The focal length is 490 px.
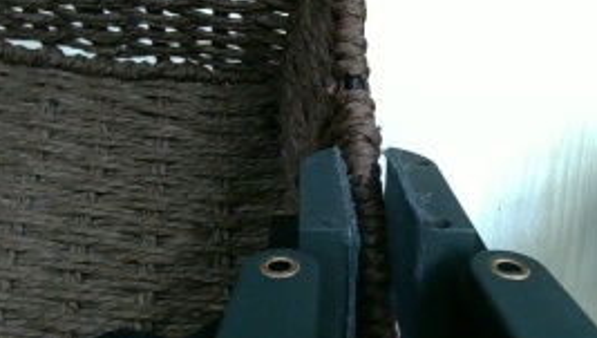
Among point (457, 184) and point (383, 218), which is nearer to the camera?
point (383, 218)

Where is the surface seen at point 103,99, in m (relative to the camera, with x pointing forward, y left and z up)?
(0.232, 0.091, 0.033)

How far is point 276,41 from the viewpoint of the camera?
0.227m

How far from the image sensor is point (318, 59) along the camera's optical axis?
154mm

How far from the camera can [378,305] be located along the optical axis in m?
0.088

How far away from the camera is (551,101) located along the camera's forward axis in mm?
279

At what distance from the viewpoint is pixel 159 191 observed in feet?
0.721

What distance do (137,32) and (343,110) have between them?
15.0 cm

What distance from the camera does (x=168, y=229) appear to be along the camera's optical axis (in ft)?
0.702

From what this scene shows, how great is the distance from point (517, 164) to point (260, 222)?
143 millimetres

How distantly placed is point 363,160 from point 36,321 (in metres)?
0.160

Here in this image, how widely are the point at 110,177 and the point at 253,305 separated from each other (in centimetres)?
17.4

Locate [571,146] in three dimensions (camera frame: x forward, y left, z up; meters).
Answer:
(0.267, -0.155, 0.013)

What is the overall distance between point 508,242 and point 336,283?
18.6 centimetres

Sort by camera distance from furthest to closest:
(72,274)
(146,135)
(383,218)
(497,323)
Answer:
(146,135)
(72,274)
(383,218)
(497,323)

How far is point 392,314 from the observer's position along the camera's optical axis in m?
0.088

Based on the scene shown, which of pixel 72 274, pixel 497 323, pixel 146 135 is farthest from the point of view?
pixel 146 135

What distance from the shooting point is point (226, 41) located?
22.7 cm

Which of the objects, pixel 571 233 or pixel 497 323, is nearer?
pixel 497 323

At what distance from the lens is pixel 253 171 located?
9.00 inches

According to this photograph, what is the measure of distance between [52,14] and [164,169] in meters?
0.084

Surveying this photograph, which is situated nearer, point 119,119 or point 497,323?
point 497,323

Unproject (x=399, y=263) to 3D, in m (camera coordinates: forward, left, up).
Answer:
(0.086, -0.018, -0.017)
